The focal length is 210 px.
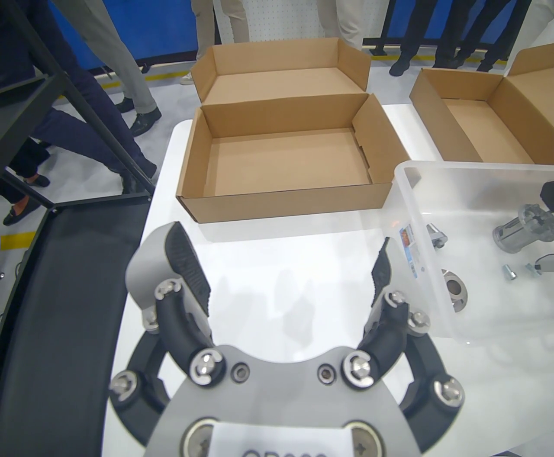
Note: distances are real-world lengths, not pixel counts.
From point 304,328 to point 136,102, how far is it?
5.078 ft

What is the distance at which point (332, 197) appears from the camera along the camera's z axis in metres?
0.29

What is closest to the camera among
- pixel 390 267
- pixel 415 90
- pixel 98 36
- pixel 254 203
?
pixel 390 267

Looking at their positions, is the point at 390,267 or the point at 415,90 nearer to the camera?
the point at 390,267

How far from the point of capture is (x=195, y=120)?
0.33 m

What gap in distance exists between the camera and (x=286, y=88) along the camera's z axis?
0.41m

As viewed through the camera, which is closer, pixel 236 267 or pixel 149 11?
pixel 236 267

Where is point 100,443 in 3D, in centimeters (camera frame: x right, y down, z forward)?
(-27.5, 33.4, 28.1)

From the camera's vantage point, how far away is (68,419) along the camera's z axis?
0.30 meters

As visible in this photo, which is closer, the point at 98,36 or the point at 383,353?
the point at 383,353

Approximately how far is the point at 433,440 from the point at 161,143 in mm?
1526

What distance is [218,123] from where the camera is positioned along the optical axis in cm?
38.0

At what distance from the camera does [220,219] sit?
31.0cm

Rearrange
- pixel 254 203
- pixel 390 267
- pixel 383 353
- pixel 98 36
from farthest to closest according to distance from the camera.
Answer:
pixel 98 36
pixel 254 203
pixel 390 267
pixel 383 353

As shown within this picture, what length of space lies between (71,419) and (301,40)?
86.7 centimetres

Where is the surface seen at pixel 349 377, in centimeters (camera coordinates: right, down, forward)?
(2.0, 4.2, 5.7)

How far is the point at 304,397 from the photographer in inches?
2.18

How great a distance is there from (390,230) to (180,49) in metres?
2.11

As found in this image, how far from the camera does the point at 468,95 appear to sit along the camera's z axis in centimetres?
45.2

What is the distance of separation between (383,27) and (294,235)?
2368 mm

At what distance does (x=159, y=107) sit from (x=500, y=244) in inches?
72.48

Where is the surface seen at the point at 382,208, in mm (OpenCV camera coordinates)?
(160, -32, 312)

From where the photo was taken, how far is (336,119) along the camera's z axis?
40.1 centimetres
